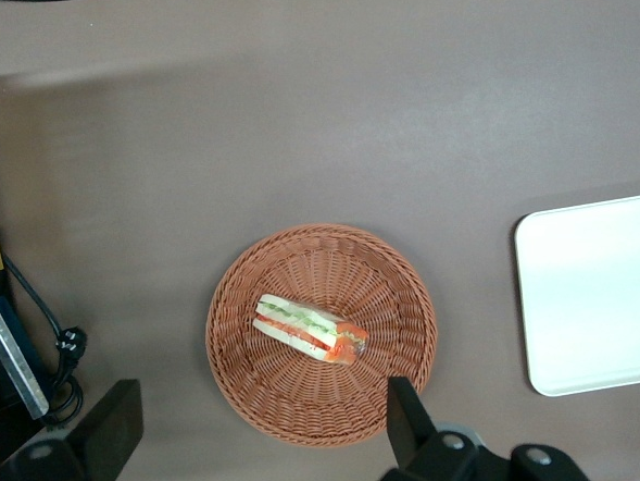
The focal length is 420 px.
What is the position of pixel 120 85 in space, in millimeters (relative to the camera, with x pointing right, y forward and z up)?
(-263, 552, 204)

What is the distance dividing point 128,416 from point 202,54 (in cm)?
51.9

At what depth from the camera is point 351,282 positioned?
56.8 centimetres

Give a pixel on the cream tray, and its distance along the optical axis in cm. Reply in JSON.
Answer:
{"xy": [597, 305], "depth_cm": 58.7}

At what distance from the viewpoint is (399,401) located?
0.127 meters

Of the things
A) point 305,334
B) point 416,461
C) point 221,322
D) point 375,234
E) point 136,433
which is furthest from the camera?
point 375,234

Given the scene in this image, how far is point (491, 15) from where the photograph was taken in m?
0.551

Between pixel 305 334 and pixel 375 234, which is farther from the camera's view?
pixel 375 234

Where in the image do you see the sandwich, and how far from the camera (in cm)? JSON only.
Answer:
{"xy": [310, 328], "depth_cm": 48.4}

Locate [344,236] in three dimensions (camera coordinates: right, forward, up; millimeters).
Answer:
(31, 524, 5)

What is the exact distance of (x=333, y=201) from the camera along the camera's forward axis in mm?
570

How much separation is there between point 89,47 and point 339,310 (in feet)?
1.567

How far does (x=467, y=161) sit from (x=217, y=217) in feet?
1.133

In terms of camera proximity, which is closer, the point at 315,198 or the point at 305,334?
the point at 305,334

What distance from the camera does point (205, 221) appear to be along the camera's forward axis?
0.571 meters

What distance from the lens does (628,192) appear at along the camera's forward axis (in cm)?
57.5

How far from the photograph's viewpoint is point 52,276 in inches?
22.63

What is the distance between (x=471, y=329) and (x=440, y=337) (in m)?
0.044

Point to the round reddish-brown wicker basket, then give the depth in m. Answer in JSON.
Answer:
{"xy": [292, 403], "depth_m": 0.582}

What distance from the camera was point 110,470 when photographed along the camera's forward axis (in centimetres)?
12.4
